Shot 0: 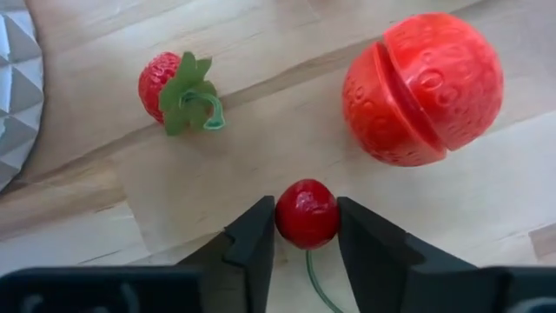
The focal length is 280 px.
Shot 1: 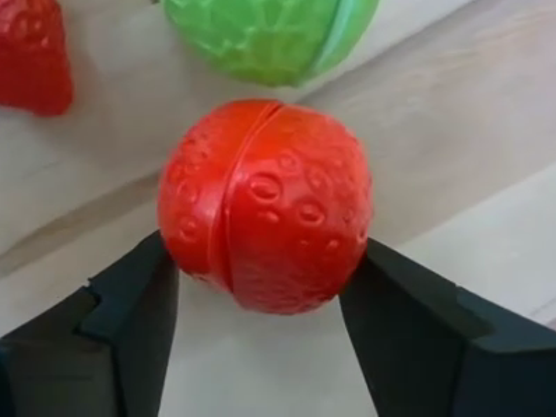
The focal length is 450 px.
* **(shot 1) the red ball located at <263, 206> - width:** 4.0 cm
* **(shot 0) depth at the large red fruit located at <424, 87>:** 6.7 cm
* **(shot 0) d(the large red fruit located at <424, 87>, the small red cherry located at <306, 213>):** 5.0 cm
